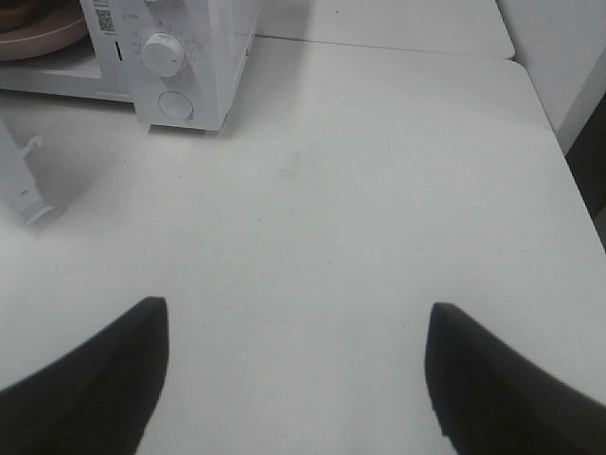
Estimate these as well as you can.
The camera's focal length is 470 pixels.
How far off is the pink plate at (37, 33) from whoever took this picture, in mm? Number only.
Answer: 478
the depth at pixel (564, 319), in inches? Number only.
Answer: 15.7
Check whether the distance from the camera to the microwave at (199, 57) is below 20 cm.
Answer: no
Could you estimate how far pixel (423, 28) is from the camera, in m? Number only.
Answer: 0.722
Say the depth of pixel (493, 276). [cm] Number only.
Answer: 42.4
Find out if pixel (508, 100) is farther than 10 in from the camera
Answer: yes
